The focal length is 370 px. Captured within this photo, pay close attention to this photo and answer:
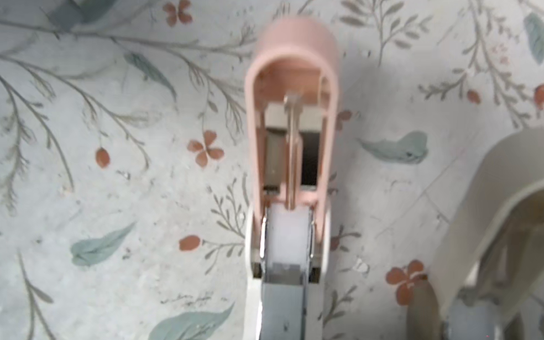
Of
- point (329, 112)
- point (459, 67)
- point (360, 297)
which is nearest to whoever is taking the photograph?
point (329, 112)

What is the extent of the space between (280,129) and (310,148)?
0.010 metres

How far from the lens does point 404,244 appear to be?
13.9 centimetres

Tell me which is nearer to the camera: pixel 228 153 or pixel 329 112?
pixel 329 112

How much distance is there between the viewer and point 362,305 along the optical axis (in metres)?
0.134

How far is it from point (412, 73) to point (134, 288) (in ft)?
0.454

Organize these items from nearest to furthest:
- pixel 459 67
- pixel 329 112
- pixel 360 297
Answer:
1. pixel 329 112
2. pixel 360 297
3. pixel 459 67

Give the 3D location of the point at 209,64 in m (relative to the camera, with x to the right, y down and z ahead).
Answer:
(-0.027, -0.042, 0.164)

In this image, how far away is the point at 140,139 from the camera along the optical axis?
0.157 m

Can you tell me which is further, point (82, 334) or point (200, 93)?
point (200, 93)

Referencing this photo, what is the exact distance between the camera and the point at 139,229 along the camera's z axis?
14.6cm

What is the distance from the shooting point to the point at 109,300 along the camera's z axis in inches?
5.50

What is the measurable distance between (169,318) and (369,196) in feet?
0.284

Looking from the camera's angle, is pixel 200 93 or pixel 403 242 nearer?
pixel 403 242

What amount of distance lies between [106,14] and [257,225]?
120mm

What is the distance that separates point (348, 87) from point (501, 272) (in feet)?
0.289

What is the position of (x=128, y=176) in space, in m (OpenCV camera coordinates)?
(-0.057, 0.003, 0.153)

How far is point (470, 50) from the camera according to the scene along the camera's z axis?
0.159 meters

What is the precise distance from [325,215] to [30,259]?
0.115 meters

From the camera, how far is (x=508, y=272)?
0.331 feet

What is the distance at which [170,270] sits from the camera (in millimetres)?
141

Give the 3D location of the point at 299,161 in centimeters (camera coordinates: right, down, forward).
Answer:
(0.8, -0.2, 11.1)

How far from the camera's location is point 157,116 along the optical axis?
0.522 ft
